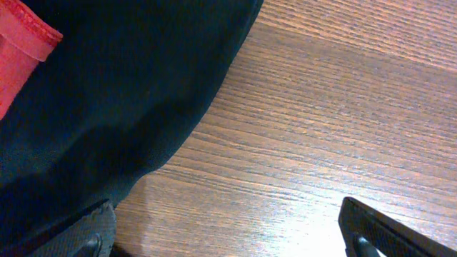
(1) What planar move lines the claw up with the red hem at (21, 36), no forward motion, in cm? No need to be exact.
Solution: Left by 9 centimetres and up by 6 centimetres
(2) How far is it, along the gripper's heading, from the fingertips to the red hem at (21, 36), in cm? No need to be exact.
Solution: Approximately 4 centimetres
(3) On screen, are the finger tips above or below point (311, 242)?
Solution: Above
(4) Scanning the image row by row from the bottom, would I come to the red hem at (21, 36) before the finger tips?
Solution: No
